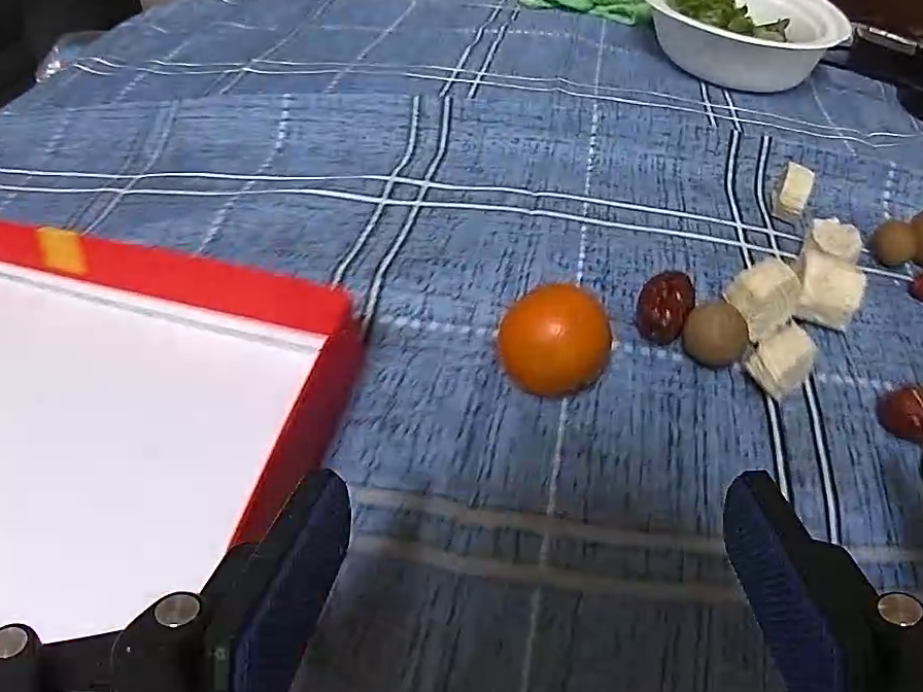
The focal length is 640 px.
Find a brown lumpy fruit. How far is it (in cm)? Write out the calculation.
Position in the image: (714, 336)
Opposite edges: (691, 314), (741, 356)
Apparent size = sqrt((741 - 691)^2 + (356 - 314)^2) = 65 px
Actual size: about 2.2 cm
Depth = focal length * actual size / apparent size = 640 * 2.2 / 65 = 21.7 cm
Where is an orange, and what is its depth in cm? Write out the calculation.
Position in the image: (553, 341)
Opposite edges: (506, 373), (602, 309)
Apparent size = sqrt((602 - 506)^2 + (373 - 309)^2) = 115 px
Actual size: about 3.4 cm
Depth = focal length * actual size / apparent size = 640 * 3.4 / 115 = 18.9 cm
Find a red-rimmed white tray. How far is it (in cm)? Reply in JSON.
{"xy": [15, 424], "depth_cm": 16.2}
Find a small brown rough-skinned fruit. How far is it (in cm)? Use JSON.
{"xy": [668, 295], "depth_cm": 21.0}
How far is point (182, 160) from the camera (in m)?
0.283
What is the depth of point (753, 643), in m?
0.140
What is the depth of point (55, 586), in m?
0.128
